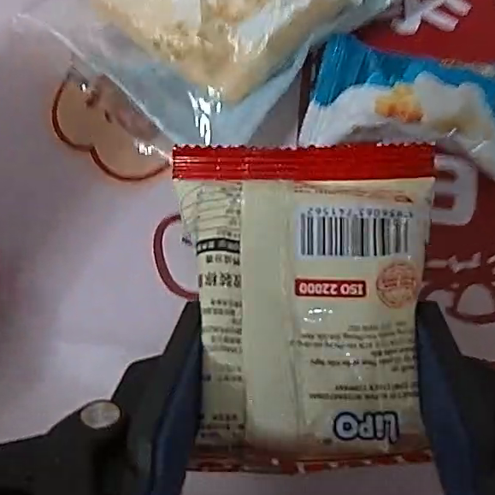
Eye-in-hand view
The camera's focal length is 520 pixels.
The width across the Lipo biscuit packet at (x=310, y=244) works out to 4.6cm.
